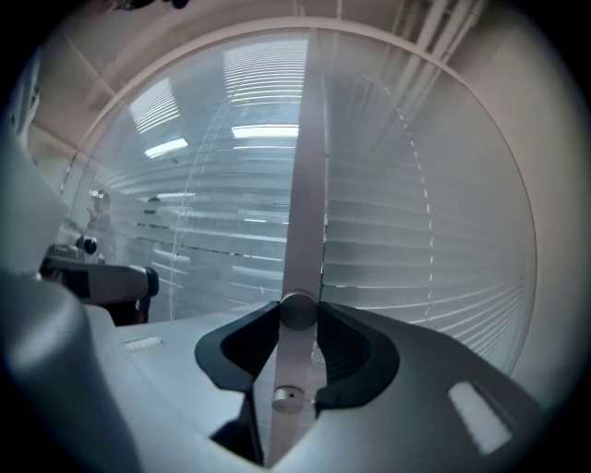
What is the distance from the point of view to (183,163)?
20.0 centimetres

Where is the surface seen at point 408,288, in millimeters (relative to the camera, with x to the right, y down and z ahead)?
(151, 74, 151)

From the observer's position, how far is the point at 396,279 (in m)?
0.15

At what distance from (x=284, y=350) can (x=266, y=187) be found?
0.19 meters

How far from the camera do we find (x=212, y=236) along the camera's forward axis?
175 mm

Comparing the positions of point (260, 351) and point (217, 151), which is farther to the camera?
point (217, 151)

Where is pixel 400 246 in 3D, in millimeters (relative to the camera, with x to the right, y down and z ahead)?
(139, 16, 161)

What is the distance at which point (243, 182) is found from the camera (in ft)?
0.61

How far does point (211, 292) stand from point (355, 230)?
0.21 metres

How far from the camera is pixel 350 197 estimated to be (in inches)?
6.80

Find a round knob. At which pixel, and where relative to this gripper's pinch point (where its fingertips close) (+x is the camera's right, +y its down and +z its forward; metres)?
(298, 311), offset (0.009, 0.006, -0.009)

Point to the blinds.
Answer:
(434,276)

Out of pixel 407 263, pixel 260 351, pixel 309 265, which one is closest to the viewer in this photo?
pixel 260 351

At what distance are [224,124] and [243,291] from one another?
29.6 cm

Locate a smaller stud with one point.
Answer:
(286, 399)

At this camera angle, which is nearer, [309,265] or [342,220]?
[309,265]

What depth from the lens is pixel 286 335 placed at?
97 mm

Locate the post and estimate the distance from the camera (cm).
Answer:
(309, 165), 11.8 cm

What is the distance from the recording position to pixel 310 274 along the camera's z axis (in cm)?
10.5

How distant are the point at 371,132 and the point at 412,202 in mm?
139

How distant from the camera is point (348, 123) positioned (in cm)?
19.8
